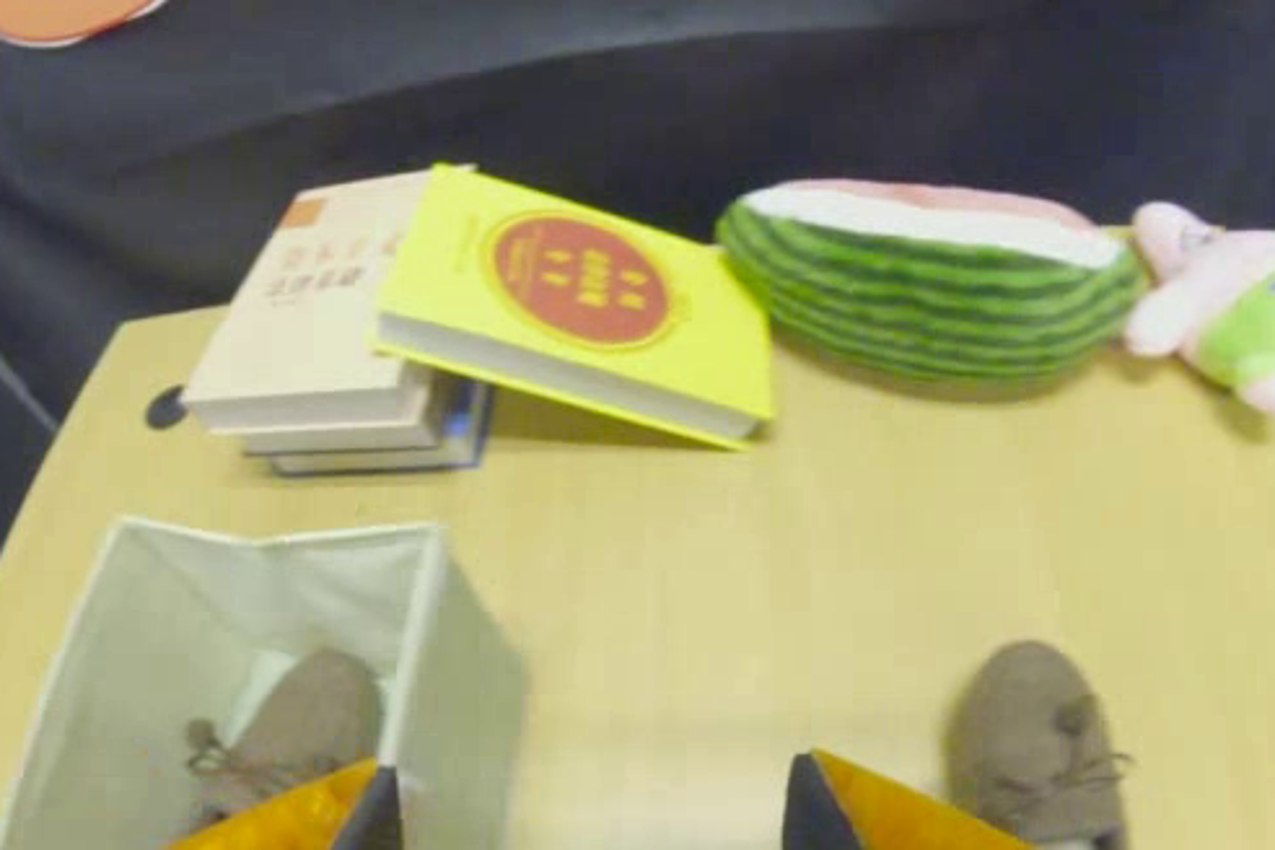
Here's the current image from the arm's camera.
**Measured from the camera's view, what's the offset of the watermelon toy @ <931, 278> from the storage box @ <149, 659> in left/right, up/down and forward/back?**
Right by 45.0 centimetres / up by 25.0 centimetres / forward by 8.6 centimetres

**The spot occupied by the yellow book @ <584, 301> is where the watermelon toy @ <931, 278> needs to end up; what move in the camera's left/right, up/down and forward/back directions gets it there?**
Left by 21.5 centimetres / down by 1.1 centimetres / forward by 6.6 centimetres

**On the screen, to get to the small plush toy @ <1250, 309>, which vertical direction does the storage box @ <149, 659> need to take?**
Up

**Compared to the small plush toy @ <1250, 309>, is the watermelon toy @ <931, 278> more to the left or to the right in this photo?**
Left

